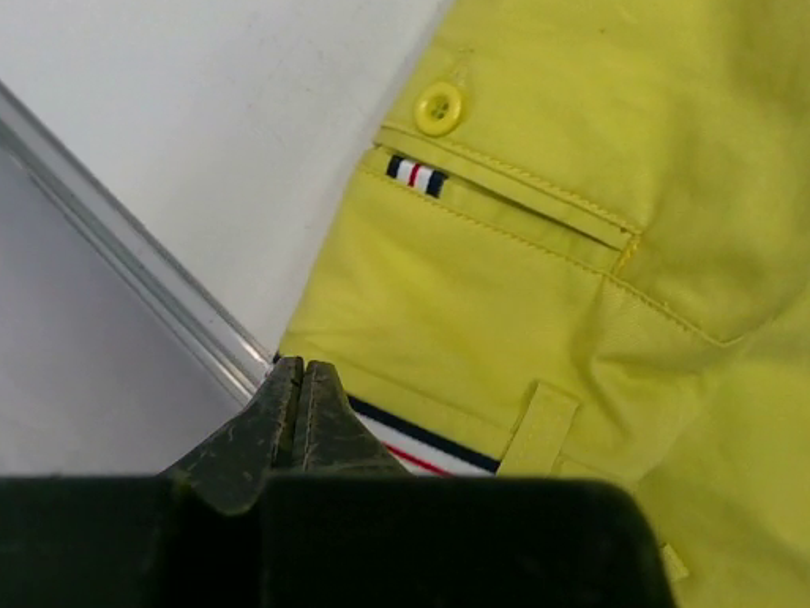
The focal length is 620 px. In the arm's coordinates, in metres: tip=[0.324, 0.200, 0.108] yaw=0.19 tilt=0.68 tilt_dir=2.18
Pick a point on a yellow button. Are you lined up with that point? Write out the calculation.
Yellow button: at (439, 108)
Going straight down, the gripper lands at: (366, 319)
Offset right in the picture ≈ 0.019 m
Offset up in the picture ≈ 0.063 m
Picture right, in the arm's axes = (cos(yaw), sin(yaw)) = (cos(0.19), sin(0.19)) = (0.982, 0.189)
Picture up, in the arm's axes = (-sin(yaw), cos(yaw)) = (-0.189, 0.982)
Move = offset right · picture right + offset up · picture up = 0.019 · (0.982, 0.189) + 0.063 · (-0.189, 0.982) = (0.007, 0.065) m
Goal = tip + move = (0.324, 0.200) + (0.007, 0.065) = (0.331, 0.265) m
Distance to move = √(0.007² + 0.065²) = 0.065 m
Lined up (within 0.02 m)? 0.065 ≥ 0.02, so no
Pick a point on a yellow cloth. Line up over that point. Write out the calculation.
Yellow cloth: at (629, 258)
Going straight down, the gripper lands at: (366, 319)
Offset right in the picture ≈ 0.074 m
Offset up in the picture ≈ 0.023 m
Picture right, in the arm's axes = (cos(yaw), sin(yaw)) = (cos(0.19), sin(0.19)) = (0.982, 0.189)
Picture up, in the arm's axes = (-sin(yaw), cos(yaw)) = (-0.189, 0.982)
Move = offset right · picture right + offset up · picture up = 0.074 · (0.982, 0.189) + 0.023 · (-0.189, 0.982) = (0.068, 0.037) m
Goal = tip + move = (0.324, 0.200) + (0.068, 0.037) = (0.392, 0.237) m
Distance to move = √(0.068² + 0.037²) = 0.077 m
Lined up before moving (within 0.02 m)? 0.077 ≥ 0.02, so no
